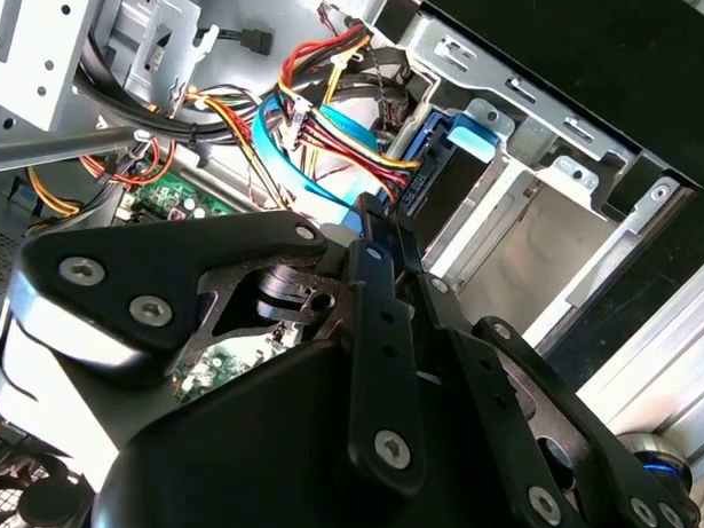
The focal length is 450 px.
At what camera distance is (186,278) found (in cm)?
8.1

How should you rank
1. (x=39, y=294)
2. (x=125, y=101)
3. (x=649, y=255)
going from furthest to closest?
(x=125, y=101), (x=649, y=255), (x=39, y=294)

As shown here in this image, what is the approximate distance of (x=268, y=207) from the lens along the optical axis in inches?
12.77

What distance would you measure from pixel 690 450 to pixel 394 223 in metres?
0.376

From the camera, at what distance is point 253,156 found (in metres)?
0.238

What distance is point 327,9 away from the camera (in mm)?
280

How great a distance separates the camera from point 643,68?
0.128 metres

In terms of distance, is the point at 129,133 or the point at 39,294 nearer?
the point at 39,294

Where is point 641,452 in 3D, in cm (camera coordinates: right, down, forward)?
(22.7, 14.8, 35.3)

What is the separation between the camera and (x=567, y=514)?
68 mm

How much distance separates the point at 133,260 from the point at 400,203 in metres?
0.109

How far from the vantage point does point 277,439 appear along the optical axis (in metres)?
0.067

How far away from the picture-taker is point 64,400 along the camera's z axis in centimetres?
6.8

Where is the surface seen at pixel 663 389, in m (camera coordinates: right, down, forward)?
(0.244, 0.099, 0.352)

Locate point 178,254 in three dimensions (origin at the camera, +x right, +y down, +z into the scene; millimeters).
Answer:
(-33, -2, 86)

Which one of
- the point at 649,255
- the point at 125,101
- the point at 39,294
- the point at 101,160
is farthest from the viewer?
the point at 101,160

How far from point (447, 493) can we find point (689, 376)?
370 mm

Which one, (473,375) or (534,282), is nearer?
(473,375)

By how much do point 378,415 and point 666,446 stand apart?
0.398 meters

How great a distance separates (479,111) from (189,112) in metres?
0.192

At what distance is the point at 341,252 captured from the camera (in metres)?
0.123

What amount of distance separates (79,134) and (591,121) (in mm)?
247

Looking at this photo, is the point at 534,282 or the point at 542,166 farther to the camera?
the point at 534,282
